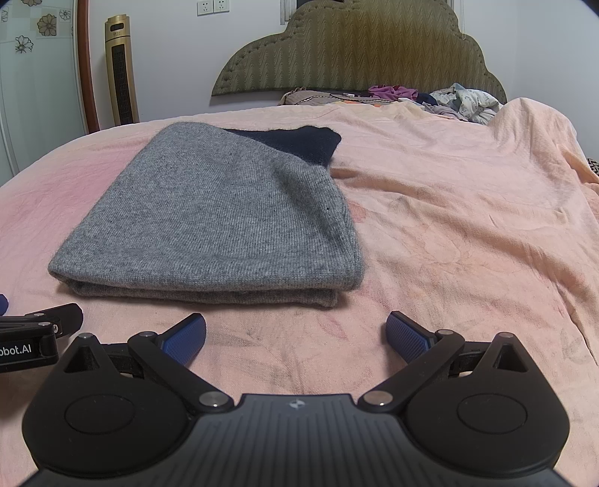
1. Estimate the distance that separates the spot at pixel (377, 35) and the spot at pixel (301, 241). (in cm) Spell it out.
one hundred sixty-two centimetres
2. How far back from the lens is the spot at pixel (255, 331) (cm)? Spell it out.
fourteen centimetres
3. closest to cam between the spot at pixel (470, 221) and the spot at pixel (338, 64)?
the spot at pixel (470, 221)
4. Give me the direct distance from the spot at pixel (232, 220) to the spot at pixel (470, 221). (in cm) Spell it out.
nineteen centimetres
5. For this image, is the camera closer to the spot at pixel (301, 241) or not, when compared with the spot at pixel (341, 270)?
no
6. The spot at pixel (232, 220): less than 8 centimetres from camera?
no
7. what depth is the spot at pixel (377, 35) at
(in cm) Spell it out.
one hundred seventeen centimetres
8. Next, the distance between the spot at pixel (255, 331) and the spot at pixel (338, 64). (in cm) Spell it out.
one hundred fifty-six centimetres
